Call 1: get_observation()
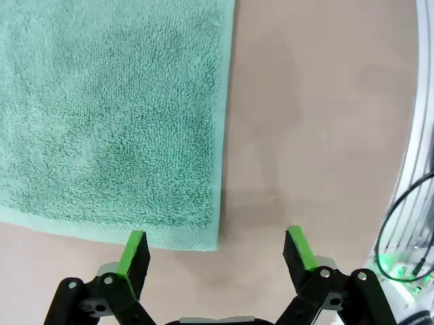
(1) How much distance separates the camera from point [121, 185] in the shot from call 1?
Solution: around 15.9 cm
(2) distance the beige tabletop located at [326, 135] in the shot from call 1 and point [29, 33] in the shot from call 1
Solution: around 22.5 cm
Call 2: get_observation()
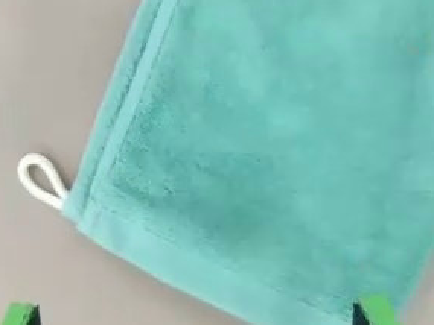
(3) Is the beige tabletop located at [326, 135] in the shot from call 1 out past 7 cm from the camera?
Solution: yep
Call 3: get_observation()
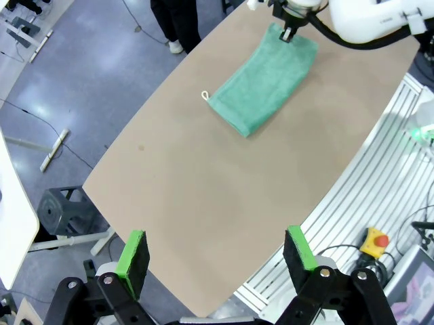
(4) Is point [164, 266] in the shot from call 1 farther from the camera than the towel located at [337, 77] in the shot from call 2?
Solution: nope
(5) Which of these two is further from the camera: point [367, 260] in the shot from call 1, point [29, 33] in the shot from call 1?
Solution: point [367, 260] in the shot from call 1
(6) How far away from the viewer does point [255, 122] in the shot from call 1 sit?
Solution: around 14.7 cm
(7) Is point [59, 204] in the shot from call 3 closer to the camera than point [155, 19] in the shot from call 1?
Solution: nope
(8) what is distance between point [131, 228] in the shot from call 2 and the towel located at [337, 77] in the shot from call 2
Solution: around 12.3 cm
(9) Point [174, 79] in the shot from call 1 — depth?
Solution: around 13.8 cm
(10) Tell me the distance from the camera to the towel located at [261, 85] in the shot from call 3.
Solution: around 68.1 cm
